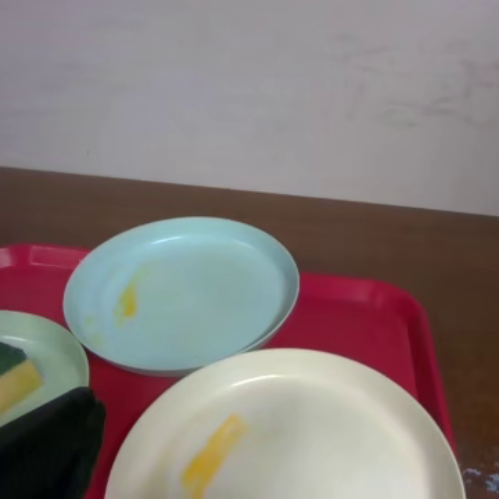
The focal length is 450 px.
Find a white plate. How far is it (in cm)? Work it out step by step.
Pixel: (341, 441)
Edge pixels: (136, 424), (435, 424)
Span in pixels = 435 − 136 = 299 px
True span ≈ 17.7 cm
Depth = focal length × true span / span in pixels = 450 × 17.7 / 299 = 26.6 cm
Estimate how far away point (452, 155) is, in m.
0.584
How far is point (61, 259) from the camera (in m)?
0.429
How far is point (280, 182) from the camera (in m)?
0.621
